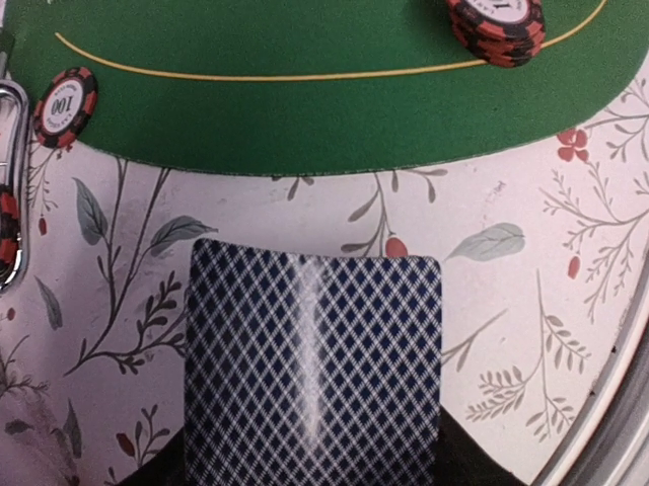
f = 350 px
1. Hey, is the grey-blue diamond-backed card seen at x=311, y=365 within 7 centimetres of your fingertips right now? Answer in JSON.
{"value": true}
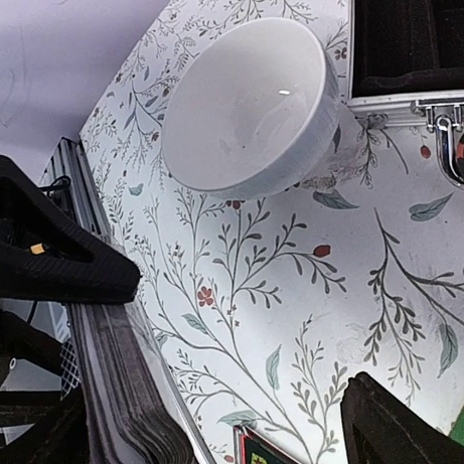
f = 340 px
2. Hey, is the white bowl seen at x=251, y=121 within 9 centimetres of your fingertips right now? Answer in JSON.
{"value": false}
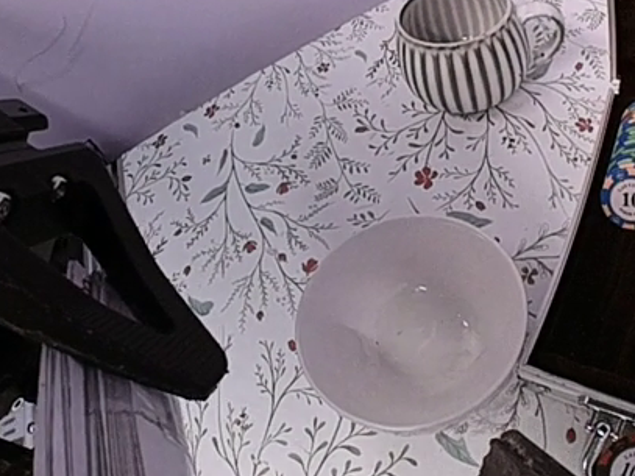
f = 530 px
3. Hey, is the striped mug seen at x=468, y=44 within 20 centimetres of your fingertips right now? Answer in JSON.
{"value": false}
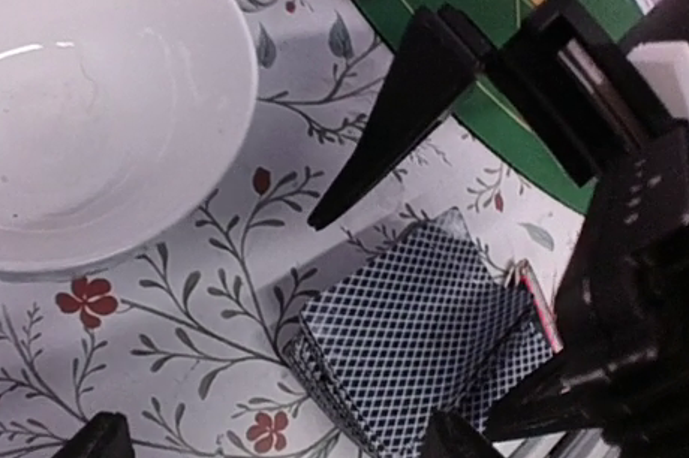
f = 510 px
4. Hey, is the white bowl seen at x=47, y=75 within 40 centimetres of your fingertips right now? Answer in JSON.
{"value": true}
